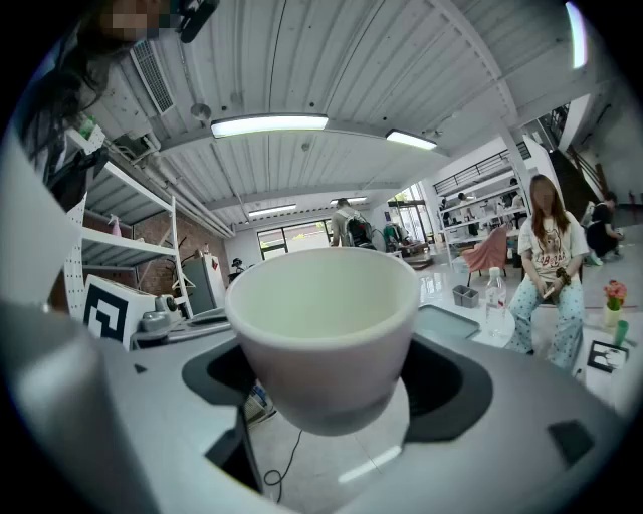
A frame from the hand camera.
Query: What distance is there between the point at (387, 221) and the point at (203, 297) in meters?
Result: About 5.90 meters
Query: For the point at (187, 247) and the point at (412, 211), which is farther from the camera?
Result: The point at (412, 211)
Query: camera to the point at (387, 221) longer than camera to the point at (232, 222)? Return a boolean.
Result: True
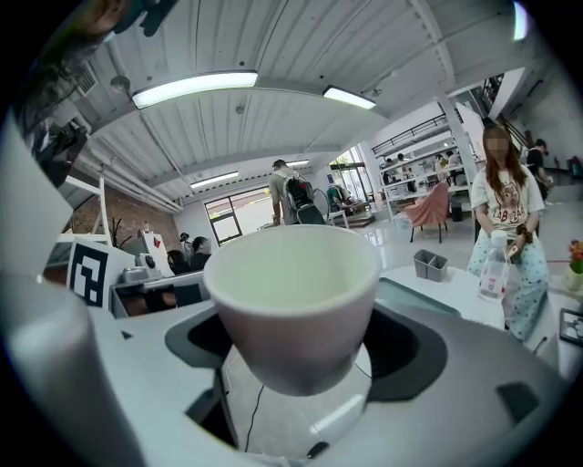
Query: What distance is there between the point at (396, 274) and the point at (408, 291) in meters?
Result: About 0.13 meters
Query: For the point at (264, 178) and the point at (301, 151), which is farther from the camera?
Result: The point at (264, 178)
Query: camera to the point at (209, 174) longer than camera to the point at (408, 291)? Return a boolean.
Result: True
